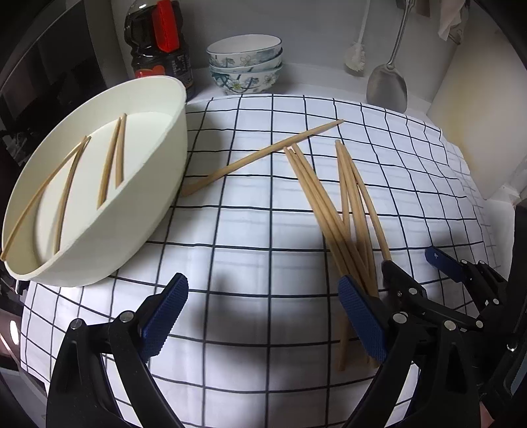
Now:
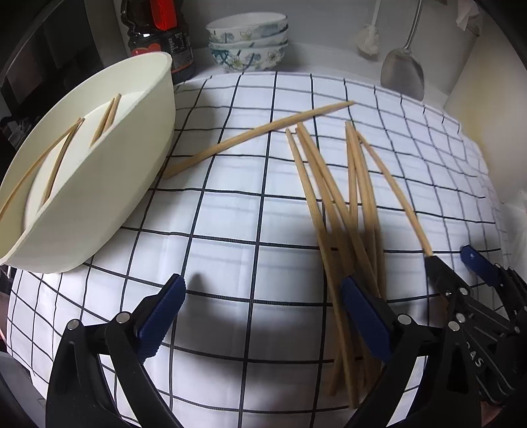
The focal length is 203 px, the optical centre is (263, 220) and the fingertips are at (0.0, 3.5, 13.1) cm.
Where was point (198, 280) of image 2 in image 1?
[223, 283]
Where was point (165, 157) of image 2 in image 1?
[182, 177]
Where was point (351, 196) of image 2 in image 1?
[344, 206]
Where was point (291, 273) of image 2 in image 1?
[300, 272]
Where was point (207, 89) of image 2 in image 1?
[211, 112]
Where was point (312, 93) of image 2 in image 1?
[305, 114]
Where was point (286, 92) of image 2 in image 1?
[282, 114]
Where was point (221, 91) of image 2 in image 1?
[224, 113]
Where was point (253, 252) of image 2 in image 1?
[268, 257]
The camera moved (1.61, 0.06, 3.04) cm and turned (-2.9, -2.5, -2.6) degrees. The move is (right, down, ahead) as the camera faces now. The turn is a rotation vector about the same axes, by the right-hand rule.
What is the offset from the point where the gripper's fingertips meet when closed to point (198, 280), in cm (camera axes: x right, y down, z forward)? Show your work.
Same point in image 1: (223, 283)
Lens distortion: small
With the camera's turn undone = (223, 283) rotated by (2.9, 2.5, 2.6) degrees = (230, 270)
Disparity in x = 230 - 198 = 32 px
Pixels from centre = 230 - 263 = -33 px
Depth = (focal length * move right - pixels from centre * move ahead) / disparity = (203 * 1.61 - (-33) * 3.04) / 32 = (326.83 - (-100.32)) / 32 = 427.15 / 32 = 13.3 cm
Right of the camera: about -4.6 cm
Down from the camera: about 4.3 cm
From the fingertips = (right, down, depth) - fingertips = (-4.6, 4.3, 13.3) - (0.0, 3.5, 13.1) = (-4.6, 0.8, 0.2) cm
If I closed now, would that point be between the fingertips? maybe
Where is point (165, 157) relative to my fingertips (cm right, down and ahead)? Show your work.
Same point in image 1: (182, 177)
Lens distortion: too large to triangulate
Depth by eye: about 15.9 cm
Right of the camera: about -8.7 cm
Down from the camera: about -5.6 cm
From the fingertips = (right, down, depth) - fingertips = (-8.7, -5.6, 15.9) - (0.0, 3.5, 13.1) = (-8.7, -9.1, 2.8) cm
If I closed now, would that point be between the fingertips? no
